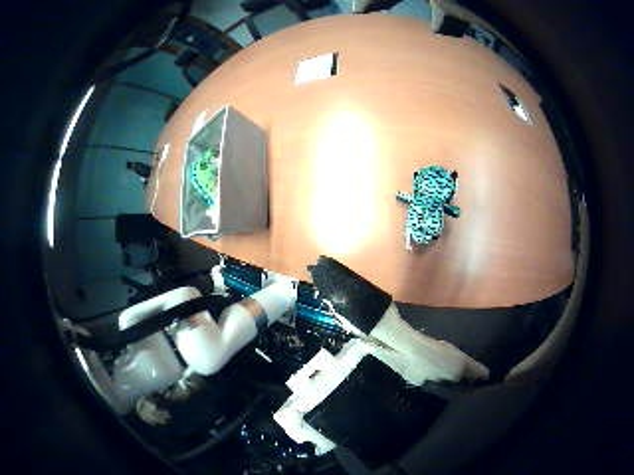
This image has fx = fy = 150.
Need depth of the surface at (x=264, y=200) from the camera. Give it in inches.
16 inches.
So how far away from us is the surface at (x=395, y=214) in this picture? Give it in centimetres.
30 centimetres.
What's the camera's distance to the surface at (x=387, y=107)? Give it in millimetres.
280 millimetres.
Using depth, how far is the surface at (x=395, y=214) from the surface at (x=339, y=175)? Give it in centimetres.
16 centimetres.
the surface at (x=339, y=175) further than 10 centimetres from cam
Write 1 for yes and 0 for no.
1
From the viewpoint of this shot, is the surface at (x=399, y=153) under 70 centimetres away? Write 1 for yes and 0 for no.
1
